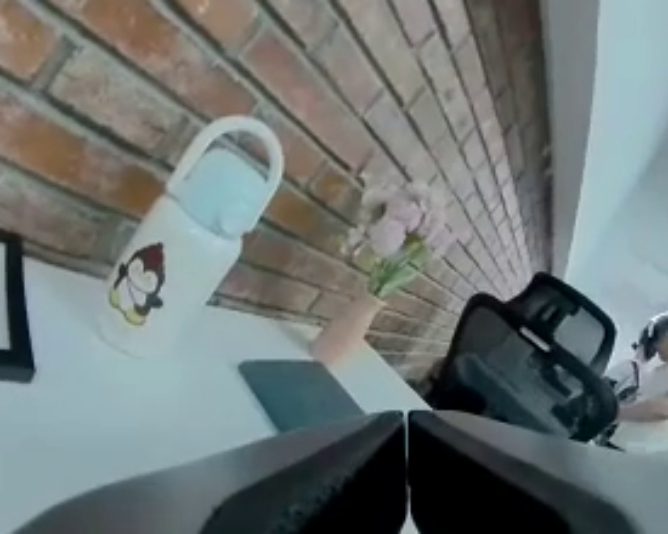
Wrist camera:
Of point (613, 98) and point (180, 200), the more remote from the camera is point (613, 98).
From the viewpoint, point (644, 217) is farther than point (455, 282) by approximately 120 cm.
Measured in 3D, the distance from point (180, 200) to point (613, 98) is 89 cm.
